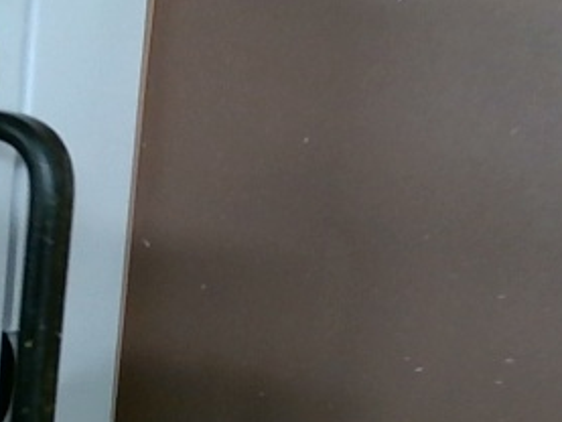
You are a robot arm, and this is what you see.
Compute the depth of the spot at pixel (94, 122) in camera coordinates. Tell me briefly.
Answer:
About 28.8 cm.
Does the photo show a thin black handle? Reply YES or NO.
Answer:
YES
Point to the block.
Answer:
The camera can't see the block from here.
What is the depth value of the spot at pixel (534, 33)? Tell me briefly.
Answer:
It's about 32.0 cm away.
